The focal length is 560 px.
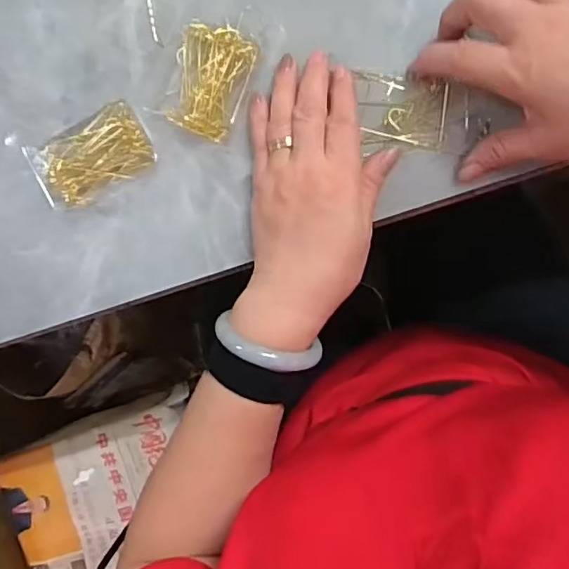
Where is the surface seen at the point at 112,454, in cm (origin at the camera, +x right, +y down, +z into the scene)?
(-21.3, 21.1, 69.3)

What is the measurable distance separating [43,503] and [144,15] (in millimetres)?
607

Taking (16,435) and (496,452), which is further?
(16,435)

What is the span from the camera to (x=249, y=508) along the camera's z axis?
307 mm

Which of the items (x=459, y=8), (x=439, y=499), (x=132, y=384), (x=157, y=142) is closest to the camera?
(x=439, y=499)

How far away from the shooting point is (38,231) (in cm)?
38.7

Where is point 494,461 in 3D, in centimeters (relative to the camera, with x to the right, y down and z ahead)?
(10.4, 8.7, 27.6)

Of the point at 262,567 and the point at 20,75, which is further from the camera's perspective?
the point at 20,75

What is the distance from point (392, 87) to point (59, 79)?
223mm

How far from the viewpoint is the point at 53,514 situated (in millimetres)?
711

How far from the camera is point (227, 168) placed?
372 mm

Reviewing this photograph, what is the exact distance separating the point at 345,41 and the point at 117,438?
0.54 m

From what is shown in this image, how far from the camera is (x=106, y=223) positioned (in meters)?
0.38

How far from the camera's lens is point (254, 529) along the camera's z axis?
0.960 feet

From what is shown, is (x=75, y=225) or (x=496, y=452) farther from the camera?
(x=75, y=225)

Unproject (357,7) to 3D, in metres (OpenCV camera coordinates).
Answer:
(0.047, -0.178, 0.358)

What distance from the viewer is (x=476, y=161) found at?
1.113ft

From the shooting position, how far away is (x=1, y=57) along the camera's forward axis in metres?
0.38

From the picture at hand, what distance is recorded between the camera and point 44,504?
71.0cm

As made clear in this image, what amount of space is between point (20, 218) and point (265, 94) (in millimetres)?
190

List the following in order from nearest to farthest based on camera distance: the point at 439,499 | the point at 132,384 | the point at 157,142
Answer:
1. the point at 439,499
2. the point at 157,142
3. the point at 132,384

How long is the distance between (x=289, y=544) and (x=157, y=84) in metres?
0.29

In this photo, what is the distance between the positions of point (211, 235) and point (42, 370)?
0.48 metres
